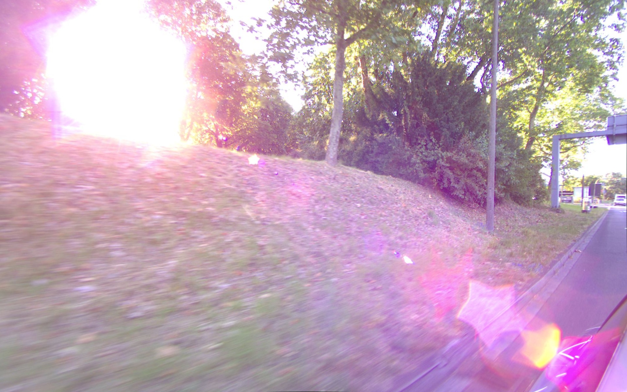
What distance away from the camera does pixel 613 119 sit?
904 inches

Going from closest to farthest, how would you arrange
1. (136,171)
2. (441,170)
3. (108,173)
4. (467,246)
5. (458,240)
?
(108,173), (136,171), (467,246), (458,240), (441,170)

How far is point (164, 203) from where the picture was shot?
5.68 metres

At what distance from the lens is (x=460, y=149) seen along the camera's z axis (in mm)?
14111

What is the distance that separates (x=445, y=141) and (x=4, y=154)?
554 inches

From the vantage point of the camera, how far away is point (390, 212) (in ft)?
29.9

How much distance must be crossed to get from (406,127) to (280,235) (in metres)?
11.5

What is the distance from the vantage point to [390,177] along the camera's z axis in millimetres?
13156

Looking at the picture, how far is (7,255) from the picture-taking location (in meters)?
3.54

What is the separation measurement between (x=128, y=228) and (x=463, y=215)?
10840 mm

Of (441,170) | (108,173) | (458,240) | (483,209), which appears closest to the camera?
(108,173)

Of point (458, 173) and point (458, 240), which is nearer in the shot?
point (458, 240)

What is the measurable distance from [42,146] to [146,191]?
2129 millimetres

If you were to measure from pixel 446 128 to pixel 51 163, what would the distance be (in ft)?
43.1

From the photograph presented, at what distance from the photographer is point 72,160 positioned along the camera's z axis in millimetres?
5936

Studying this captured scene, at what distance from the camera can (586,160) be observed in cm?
4021

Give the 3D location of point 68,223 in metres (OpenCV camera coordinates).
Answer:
(-3.27, 0.41, 4.40)

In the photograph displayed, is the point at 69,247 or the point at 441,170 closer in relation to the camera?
the point at 69,247

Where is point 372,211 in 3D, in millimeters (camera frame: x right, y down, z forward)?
(1701, 498, 8763)

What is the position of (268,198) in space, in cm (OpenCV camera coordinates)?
(-93, 14, 732)

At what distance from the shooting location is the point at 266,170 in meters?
8.84

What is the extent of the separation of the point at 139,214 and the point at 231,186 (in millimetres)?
2283
